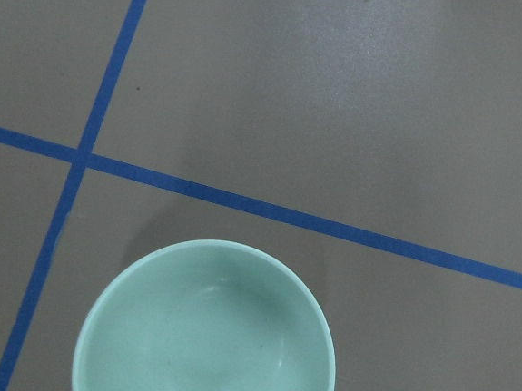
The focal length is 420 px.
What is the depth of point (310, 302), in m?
0.226
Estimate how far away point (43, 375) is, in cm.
26.4
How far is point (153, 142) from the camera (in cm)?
28.3
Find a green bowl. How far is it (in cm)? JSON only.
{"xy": [206, 314], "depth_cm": 26.4}
